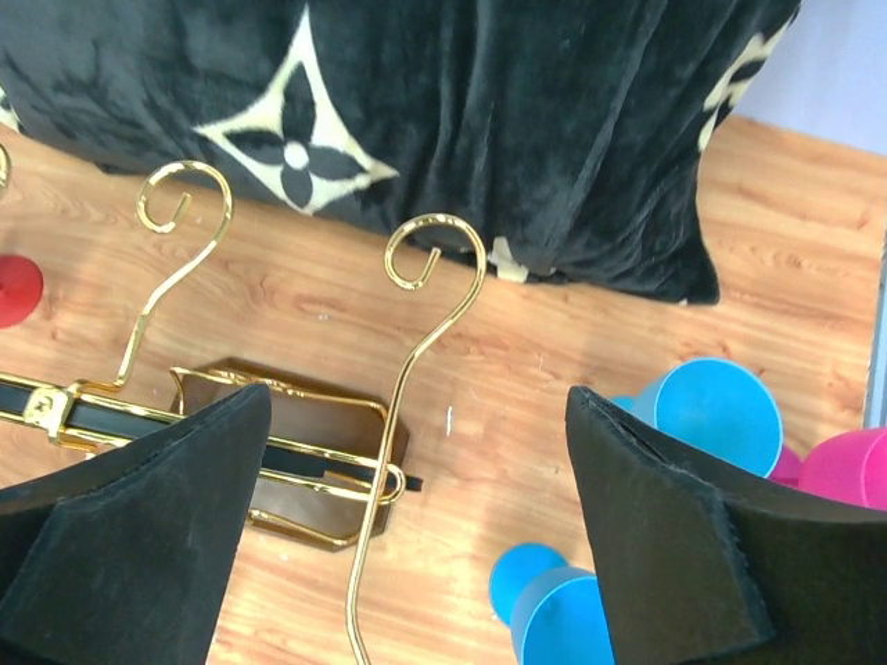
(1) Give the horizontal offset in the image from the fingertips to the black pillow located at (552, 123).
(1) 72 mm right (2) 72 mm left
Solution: 1
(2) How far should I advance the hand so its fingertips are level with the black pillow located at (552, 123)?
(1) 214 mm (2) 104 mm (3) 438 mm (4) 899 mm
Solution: 1
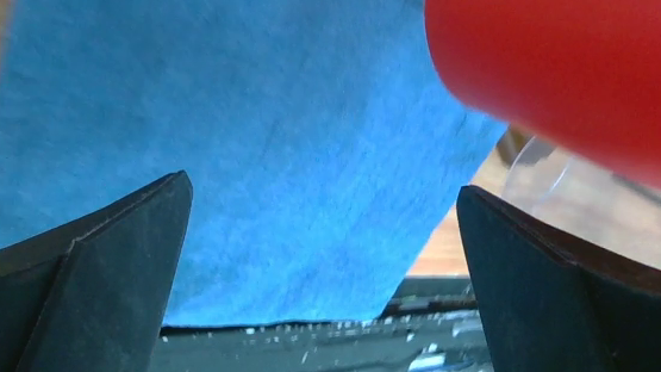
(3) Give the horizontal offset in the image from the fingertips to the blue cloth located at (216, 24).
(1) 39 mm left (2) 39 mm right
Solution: 1
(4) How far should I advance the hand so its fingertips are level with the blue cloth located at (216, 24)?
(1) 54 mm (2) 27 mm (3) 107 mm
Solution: 1
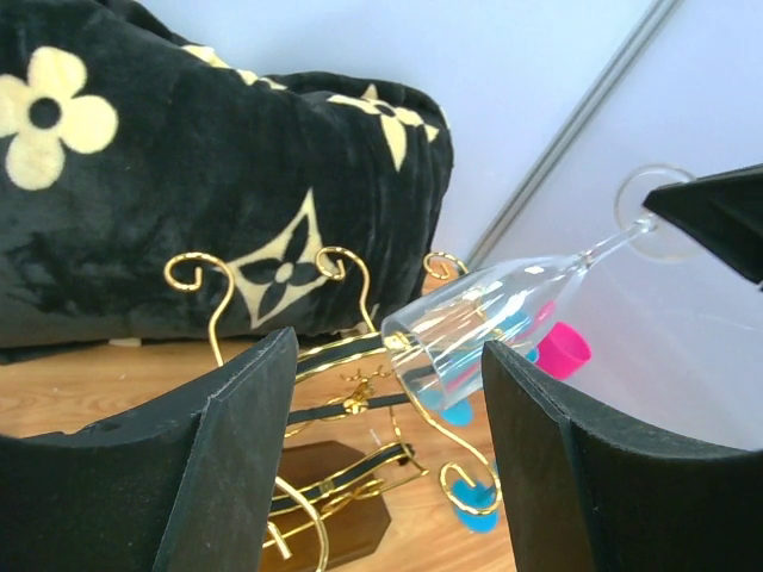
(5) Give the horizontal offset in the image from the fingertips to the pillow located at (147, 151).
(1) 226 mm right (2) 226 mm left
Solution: 2
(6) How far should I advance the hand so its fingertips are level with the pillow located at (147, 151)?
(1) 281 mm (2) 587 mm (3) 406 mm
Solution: 1
